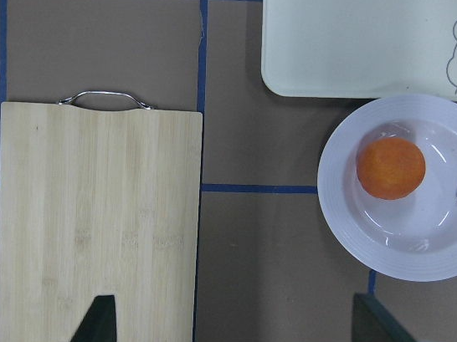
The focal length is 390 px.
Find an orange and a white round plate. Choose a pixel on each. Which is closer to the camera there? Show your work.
Orange: pixel (391, 164), depth ≈ 46.6 cm
White round plate: pixel (409, 238), depth ≈ 51.9 cm
Compare the depths: 46.6 < 51.9
Answer: orange
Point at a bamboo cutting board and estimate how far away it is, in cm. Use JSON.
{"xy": [99, 186], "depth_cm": 48.0}
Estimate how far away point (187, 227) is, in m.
0.492
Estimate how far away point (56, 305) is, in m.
0.487
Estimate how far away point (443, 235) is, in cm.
51.1
